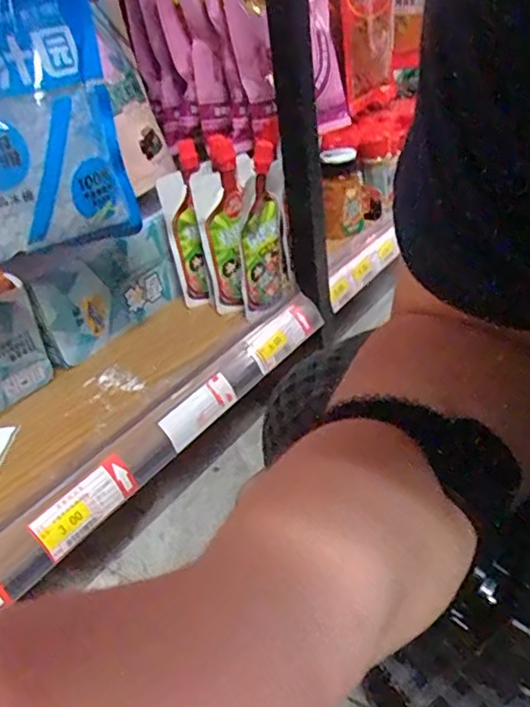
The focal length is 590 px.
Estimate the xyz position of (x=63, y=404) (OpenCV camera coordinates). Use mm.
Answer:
(-196, 51, 572)

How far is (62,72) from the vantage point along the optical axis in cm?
47.1

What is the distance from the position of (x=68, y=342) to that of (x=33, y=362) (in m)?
0.046

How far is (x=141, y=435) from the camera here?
522 millimetres

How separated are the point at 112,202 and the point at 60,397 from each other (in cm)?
19.5

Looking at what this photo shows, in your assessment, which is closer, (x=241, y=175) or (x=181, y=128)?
(x=241, y=175)

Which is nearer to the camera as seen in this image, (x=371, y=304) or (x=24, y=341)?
(x=24, y=341)

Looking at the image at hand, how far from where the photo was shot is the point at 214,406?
1.917 feet

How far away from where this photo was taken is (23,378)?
23.08 inches

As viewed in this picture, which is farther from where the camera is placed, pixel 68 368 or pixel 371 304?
pixel 371 304

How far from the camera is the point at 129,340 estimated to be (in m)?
0.674

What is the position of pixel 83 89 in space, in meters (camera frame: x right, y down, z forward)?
(-0.143, -0.206, 0.489)

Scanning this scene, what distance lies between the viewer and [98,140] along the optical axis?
20.17 inches

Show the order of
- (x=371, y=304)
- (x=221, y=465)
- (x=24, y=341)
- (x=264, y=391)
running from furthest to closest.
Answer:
(x=371, y=304) > (x=264, y=391) > (x=221, y=465) > (x=24, y=341)

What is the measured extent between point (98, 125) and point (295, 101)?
8.18 inches

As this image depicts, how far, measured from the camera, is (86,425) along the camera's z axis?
0.534 m

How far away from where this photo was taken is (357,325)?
89.2cm

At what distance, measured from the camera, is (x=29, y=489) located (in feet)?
1.520

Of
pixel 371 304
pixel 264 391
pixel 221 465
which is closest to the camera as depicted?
pixel 221 465

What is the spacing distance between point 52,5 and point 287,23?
22.4 centimetres

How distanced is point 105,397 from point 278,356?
0.642 feet

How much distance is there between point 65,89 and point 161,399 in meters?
0.264

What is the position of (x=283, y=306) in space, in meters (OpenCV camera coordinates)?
(0.022, -0.053, 0.690)
